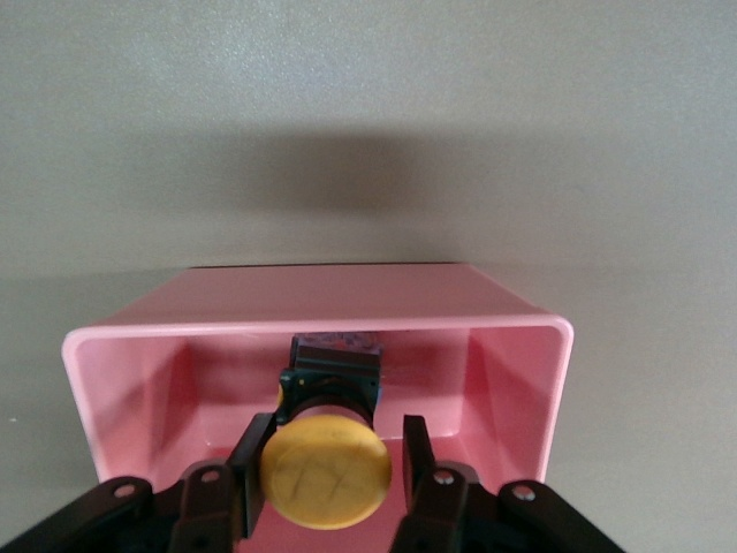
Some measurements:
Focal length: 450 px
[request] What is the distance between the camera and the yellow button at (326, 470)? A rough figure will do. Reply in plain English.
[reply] About 12 cm.
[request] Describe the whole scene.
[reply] A black two-fingered gripper is positioned around a round yellow object with dark marks on its face. Behind it is an open pink container with a dark object inside, set against a plain grey surface. A soft shadow falls on the grey surface beyond the container.
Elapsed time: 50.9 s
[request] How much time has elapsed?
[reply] 50.9 seconds have elapsed.
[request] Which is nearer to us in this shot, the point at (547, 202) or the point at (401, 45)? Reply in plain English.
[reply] I'd say the point at (401, 45).
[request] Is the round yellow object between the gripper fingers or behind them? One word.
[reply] Between
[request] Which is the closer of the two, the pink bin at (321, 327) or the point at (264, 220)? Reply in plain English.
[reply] The pink bin at (321, 327) is nearer the lens.
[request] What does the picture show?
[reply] A black gripper with a round yellow object between its fingers, at an open pink container on a grey surface.
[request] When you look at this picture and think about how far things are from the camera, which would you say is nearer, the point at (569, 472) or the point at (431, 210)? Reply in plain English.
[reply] the point at (431, 210)
